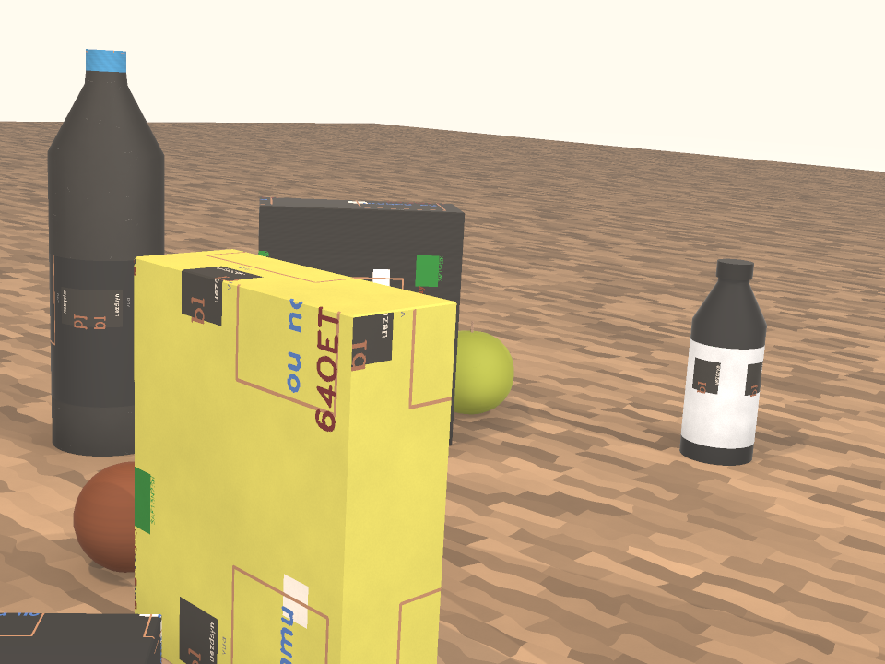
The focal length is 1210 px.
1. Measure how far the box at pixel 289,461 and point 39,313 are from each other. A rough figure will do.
about 1.01m
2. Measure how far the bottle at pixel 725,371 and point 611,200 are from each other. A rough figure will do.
about 2.22m
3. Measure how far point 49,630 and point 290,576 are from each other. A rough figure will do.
about 0.11m
